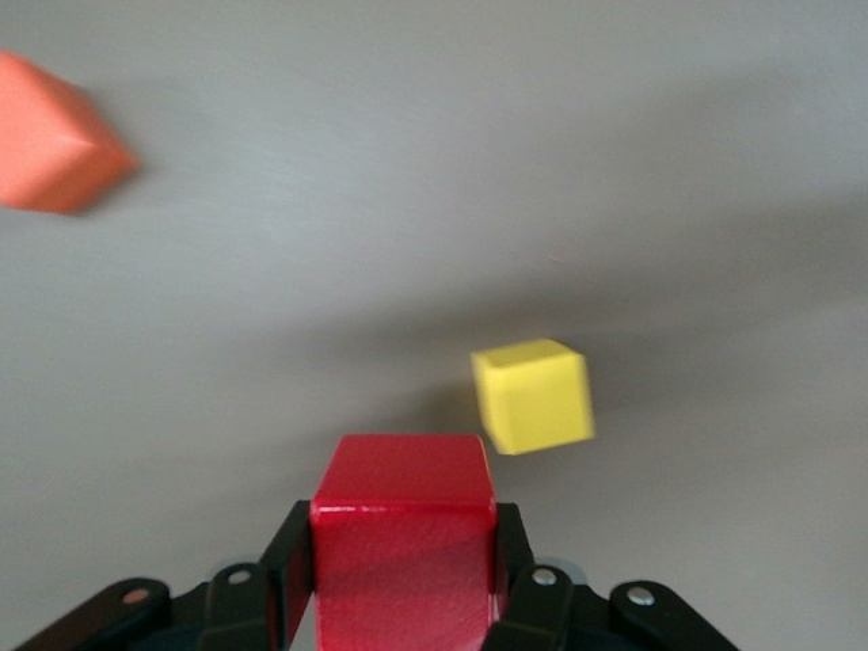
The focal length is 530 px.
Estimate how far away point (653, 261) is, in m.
0.32
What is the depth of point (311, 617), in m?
0.33
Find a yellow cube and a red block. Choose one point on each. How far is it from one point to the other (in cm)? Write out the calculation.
Yellow cube: pixel (532, 383), depth ≈ 27.9 cm
Red block: pixel (61, 155), depth ≈ 23.4 cm
Gap across the image ≈ 24.4 cm
Depth gap = 27.9 − 23.4 = 4.5 cm
Total distance = √(gap across the image² + depth gap²) = √(24.4² + 4.5²) = 24.8 cm
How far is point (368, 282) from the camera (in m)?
0.31
